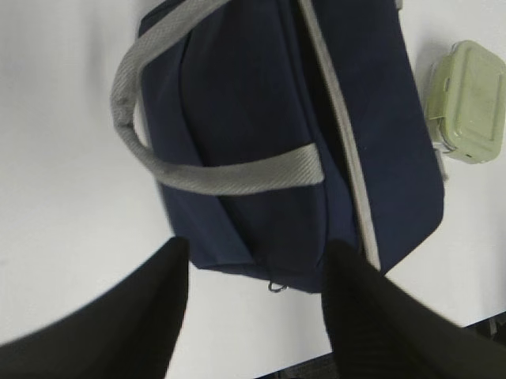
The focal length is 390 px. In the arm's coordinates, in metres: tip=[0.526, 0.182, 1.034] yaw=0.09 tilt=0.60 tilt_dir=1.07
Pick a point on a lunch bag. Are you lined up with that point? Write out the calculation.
Lunch bag: pixel (261, 118)
Spot straight below the gripper: (152, 244)
Offset right in the image: about 0.039 m
Offset up in the image: about 0.083 m
Image right, in the arm's axes = (cos(yaw), sin(yaw)) = (cos(0.09), sin(0.09)) = (0.996, 0.090)
Image up, in the arm's axes = (-sin(yaw), cos(yaw)) = (-0.090, 0.996)
Move = offset right * image right + offset up * image up = 0.039 * (0.996, 0.090) + 0.083 * (-0.090, 0.996) = (0.031, 0.086) m
New position = tip + move = (0.526, 0.182) + (0.031, 0.086) = (0.557, 0.268) m
Length of the move = sqrt(0.031^2 + 0.086^2) = 0.091 m
Lined up (within 0.02 m)? 0.091 >= 0.02, so no
